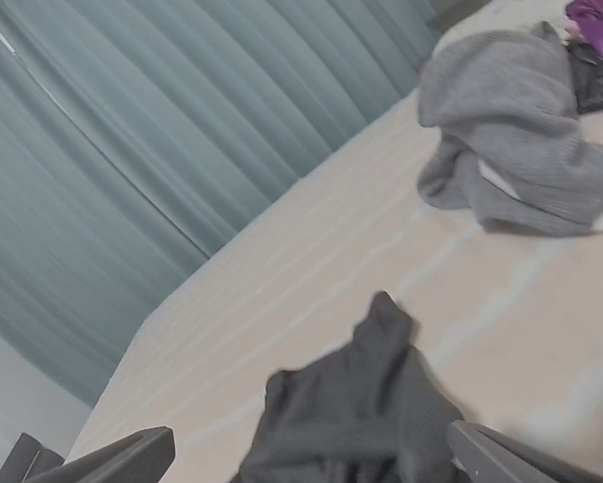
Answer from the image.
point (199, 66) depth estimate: 1.18 metres.
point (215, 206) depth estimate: 1.39 metres.
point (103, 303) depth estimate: 1.53 metres.
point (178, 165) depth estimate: 1.31 metres.
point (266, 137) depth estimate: 1.31 metres.
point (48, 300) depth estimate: 1.49 metres.
